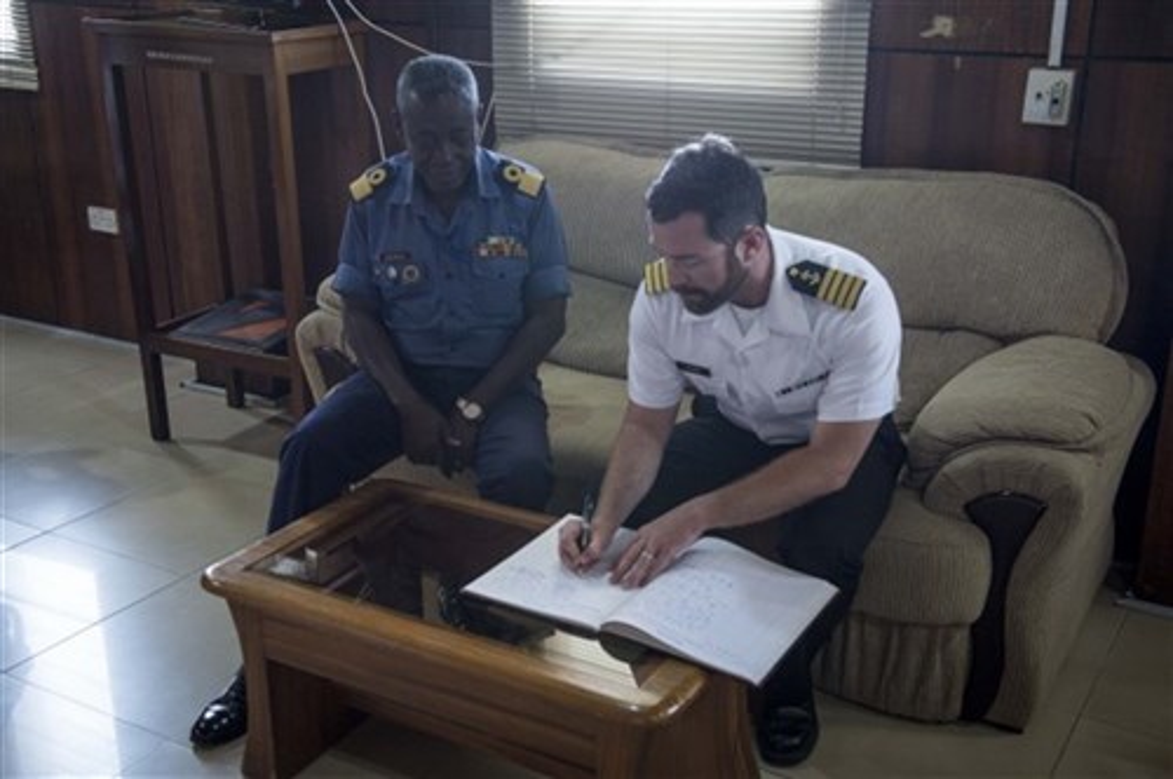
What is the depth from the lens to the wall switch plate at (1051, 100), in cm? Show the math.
Edge pixels: (1048, 68), (1048, 126)
True size across the view ≈ 12.2 cm
Apparent size = 126 - 68 = 58 px
Focal length ≈ 1270 px
Distance = focal length × true size / apparent size = 1270 × 12.2 / 58 = 267.1 cm
